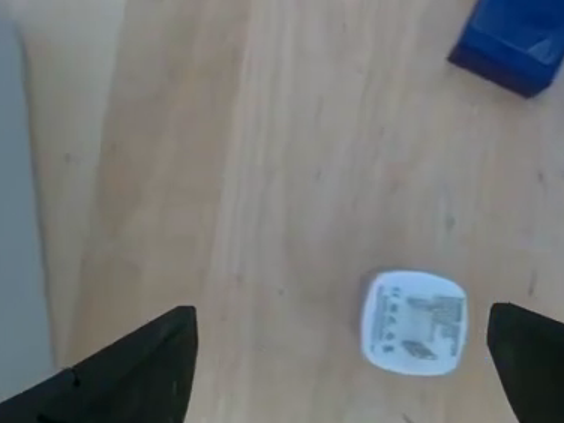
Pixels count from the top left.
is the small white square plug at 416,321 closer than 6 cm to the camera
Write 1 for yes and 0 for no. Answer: 0
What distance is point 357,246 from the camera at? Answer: Around 17.7 cm.
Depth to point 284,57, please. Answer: Roughly 18.5 cm from the viewpoint.
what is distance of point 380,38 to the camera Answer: About 18.3 cm.
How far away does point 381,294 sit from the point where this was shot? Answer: 14.0 cm from the camera.
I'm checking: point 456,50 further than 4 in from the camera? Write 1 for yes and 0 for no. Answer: 1
